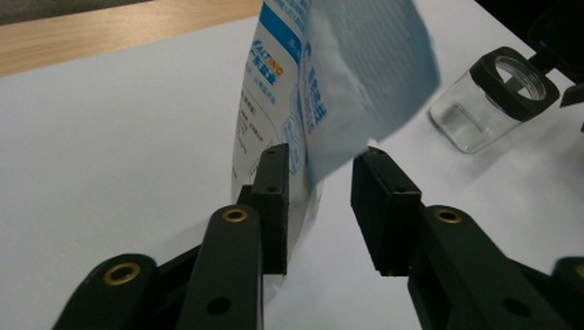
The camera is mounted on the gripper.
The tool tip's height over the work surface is 127mm.
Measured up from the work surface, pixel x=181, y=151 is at 0mm.
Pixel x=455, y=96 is 42mm above the work surface.
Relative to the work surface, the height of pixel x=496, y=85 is 78mm.
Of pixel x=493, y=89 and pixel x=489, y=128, pixel x=489, y=128 is lower.
